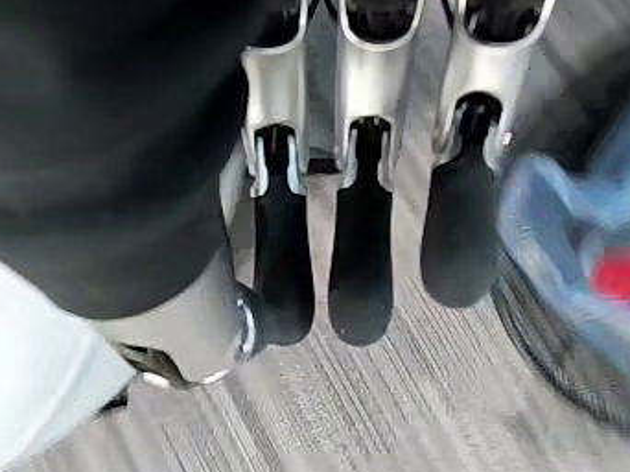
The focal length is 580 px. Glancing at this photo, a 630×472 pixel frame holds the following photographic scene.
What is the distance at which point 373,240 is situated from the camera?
0.127 metres

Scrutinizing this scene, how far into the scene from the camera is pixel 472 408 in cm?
62.5

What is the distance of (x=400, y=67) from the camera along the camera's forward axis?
11.7 cm

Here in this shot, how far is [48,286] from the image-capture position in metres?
0.060

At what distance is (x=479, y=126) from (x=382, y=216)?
0.092ft

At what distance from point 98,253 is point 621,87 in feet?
1.784

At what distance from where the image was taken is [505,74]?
116 millimetres

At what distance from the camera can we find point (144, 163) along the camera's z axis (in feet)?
0.170

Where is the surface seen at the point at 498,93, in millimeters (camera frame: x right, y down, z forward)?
(35, -27, 119)

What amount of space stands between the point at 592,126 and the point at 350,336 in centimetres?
46.7

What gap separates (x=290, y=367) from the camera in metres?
0.722

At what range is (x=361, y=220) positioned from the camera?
0.433ft

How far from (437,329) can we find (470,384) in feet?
0.216

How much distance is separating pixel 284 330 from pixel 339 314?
0.050ft

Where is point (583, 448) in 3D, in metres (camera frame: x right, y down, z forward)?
(0.254, 0.205, 0.577)

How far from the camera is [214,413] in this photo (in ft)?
2.580

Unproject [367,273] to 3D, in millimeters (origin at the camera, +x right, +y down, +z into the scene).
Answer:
(11, 8, 125)
